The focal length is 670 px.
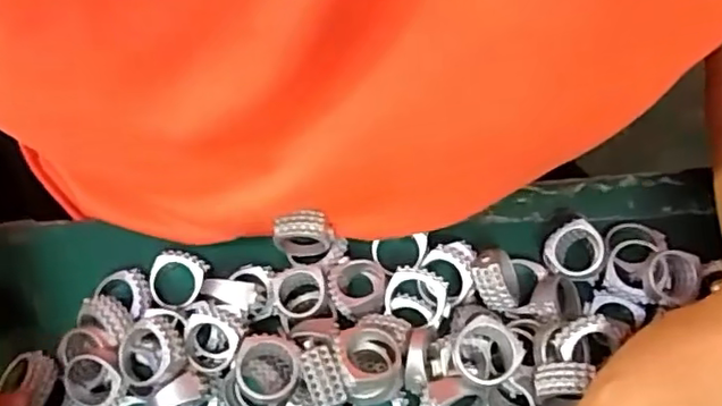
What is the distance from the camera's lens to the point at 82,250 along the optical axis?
29.2cm

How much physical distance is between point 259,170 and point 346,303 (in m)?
0.068

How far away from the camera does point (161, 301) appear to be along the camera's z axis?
0.281 meters

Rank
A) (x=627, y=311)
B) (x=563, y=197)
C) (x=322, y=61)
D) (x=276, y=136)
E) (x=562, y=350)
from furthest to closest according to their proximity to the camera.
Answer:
1. (x=563, y=197)
2. (x=627, y=311)
3. (x=562, y=350)
4. (x=276, y=136)
5. (x=322, y=61)

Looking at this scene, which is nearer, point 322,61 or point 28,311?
point 322,61

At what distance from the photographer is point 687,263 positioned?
262 mm

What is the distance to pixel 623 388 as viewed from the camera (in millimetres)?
210

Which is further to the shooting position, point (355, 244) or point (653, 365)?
point (355, 244)

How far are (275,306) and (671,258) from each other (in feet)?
0.523

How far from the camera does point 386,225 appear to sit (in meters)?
0.270

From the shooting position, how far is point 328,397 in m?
0.237

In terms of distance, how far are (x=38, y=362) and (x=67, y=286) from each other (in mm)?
35

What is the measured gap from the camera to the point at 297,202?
25.1 centimetres

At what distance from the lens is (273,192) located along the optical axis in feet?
0.796

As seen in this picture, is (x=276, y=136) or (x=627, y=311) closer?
(x=276, y=136)

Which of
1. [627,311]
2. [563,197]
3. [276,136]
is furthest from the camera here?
[563,197]

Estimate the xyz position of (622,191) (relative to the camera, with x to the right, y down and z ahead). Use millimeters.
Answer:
(116, -5, 298)

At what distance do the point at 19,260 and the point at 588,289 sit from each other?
240mm

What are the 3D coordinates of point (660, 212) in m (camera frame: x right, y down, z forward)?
(0.131, 0.004, 0.294)

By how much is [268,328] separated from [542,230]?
4.90 inches

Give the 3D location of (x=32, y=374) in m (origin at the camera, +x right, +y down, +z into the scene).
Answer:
(-0.128, 0.067, 0.263)

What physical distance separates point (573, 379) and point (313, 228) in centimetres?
11.2

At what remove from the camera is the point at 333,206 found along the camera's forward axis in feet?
0.835
